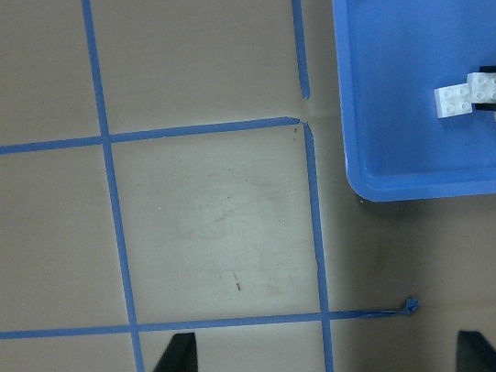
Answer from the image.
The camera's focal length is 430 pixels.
lateral correction for the white block located at 453,99 ... 15.4 cm right
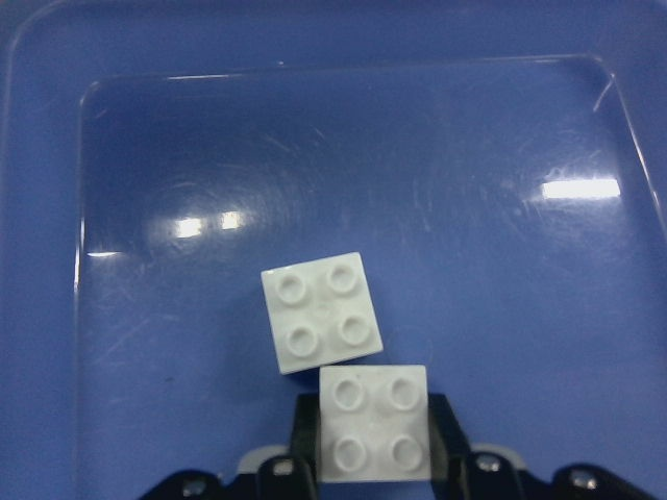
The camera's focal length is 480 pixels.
lateral correction for the block located at 323,320 ... 1.5 cm left
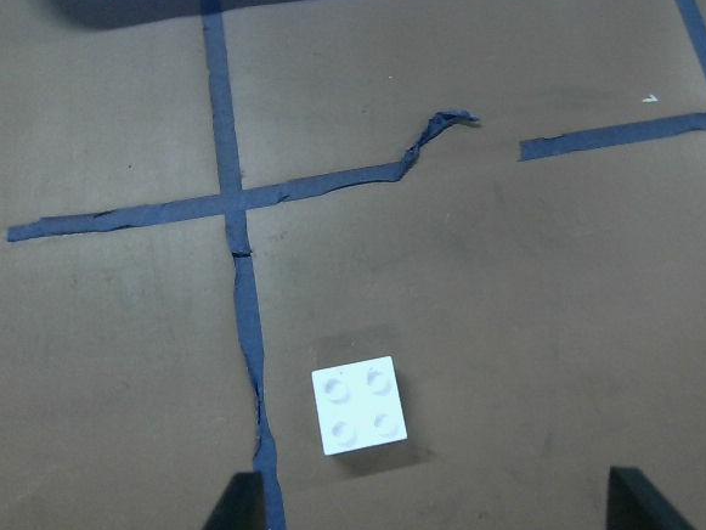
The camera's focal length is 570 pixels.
lateral correction for the white block located at 357,395 ... 2.5 cm left
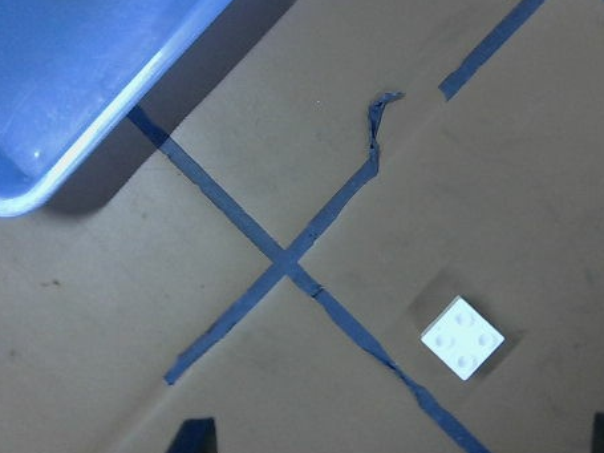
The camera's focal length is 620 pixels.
lateral correction for the white block located at 461,336 ... 4.5 cm right
